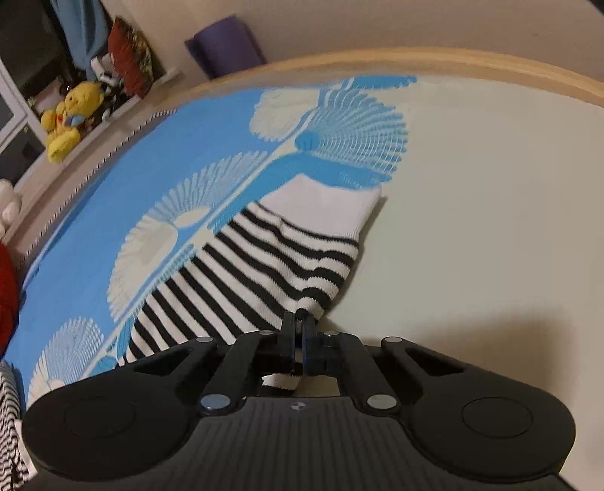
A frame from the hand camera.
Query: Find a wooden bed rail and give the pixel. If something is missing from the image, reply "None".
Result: (453, 64)
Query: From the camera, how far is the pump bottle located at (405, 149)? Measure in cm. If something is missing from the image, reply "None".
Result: None
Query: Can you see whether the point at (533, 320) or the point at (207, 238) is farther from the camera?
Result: Comparing the point at (533, 320) with the point at (207, 238), the object at greater depth is the point at (207, 238).
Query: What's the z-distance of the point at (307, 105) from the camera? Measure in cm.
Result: Measured from the camera, the point at (307, 105) is 36.4 centimetres away.
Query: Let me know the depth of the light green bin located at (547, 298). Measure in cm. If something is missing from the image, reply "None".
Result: None
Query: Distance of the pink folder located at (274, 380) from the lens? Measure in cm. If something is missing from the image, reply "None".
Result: None
